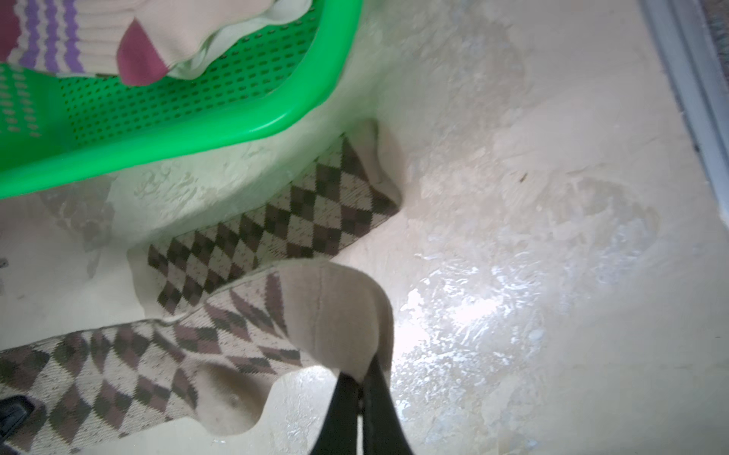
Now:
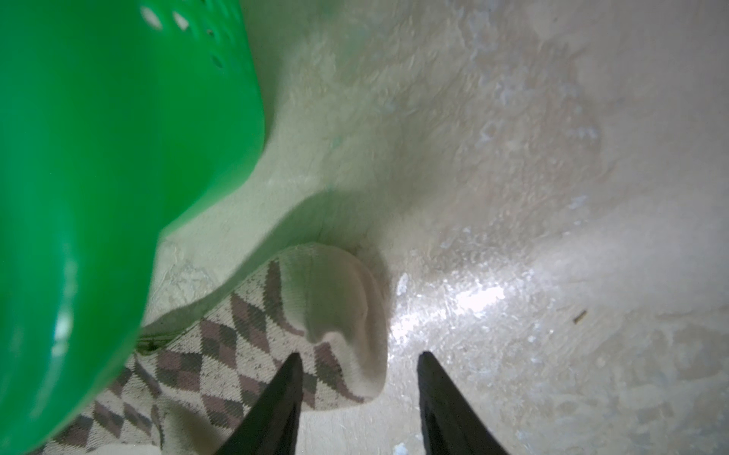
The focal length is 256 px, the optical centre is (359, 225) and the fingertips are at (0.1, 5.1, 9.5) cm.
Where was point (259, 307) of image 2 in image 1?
[337, 166]
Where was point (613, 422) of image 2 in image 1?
[551, 252]
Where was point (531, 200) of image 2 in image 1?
[490, 106]
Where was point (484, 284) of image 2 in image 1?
[466, 161]
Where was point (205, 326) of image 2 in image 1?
[294, 193]
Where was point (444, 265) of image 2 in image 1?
[442, 151]
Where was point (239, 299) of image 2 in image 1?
[322, 166]
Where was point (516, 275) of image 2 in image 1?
[484, 153]
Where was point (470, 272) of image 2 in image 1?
[457, 153]
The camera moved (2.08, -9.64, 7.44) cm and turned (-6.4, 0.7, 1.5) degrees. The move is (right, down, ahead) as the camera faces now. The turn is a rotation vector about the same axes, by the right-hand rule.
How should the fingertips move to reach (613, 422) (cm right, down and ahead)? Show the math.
Same point in image 1: (551, 252)
Lens distortion: small
Without the rotation = (551, 252) rotated by (6.4, -0.7, -1.5) degrees = (546, 218)
Parallax in y = 218 − 422 = -204 px
Pixels from centre = 218 − 225 = -7 px
Depth = (focal length × move down − pixels from centre × move ahead) ÷ parallax = (256 × (-9.64) − (-7) × 7.44) ÷ (-204) = (-2467.84 − (-52.08)) ÷ (-204) = -2415.76 ÷ (-204) = 11.8 cm
Right of the camera ≈ 11.7 cm
Down from the camera ≈ 8.5 cm
From the fingertips = (right, down, depth) − fingertips = (11.7, 8.5, 11.8) − (0.1, 5.1, 9.5) = (11.6, 3.4, 2.3) cm
Is that point where the fingertips would close? no
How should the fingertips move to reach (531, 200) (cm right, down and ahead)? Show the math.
Same point in image 1: (490, 106)
Lens distortion: small, but non-square pixels can throw off triangulation
Depth by eye ≈ 10.7 cm
Right of the camera = (x − centre x) × depth ÷ focal length = (531 − 359) × 10.7 ÷ 256 = 7.2 cm
Down from the camera = (y − centre y) × depth ÷ focal length = (200 − 225) × 10.7 ÷ 256 = -1.0 cm
From the fingertips = (right, down, depth) − fingertips = (7.2, -1.0, 10.7) − (0.1, 5.1, 9.5) = (7.1, -6.1, 1.2) cm
Is that point where the fingertips would close? no
